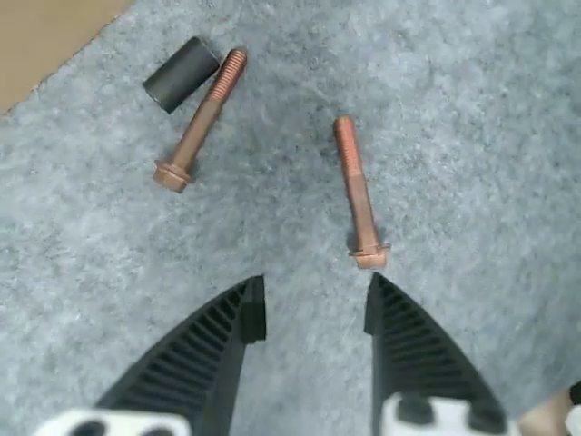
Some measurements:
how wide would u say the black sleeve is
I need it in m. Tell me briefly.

About 0.018 metres, judging by the image.

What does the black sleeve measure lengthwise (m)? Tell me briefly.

0.034 metres, roughly.

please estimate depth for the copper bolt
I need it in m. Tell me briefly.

Looks like 0.201 metres.

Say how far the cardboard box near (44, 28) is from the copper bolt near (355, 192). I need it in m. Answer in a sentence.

I'd say 0.155 metres.

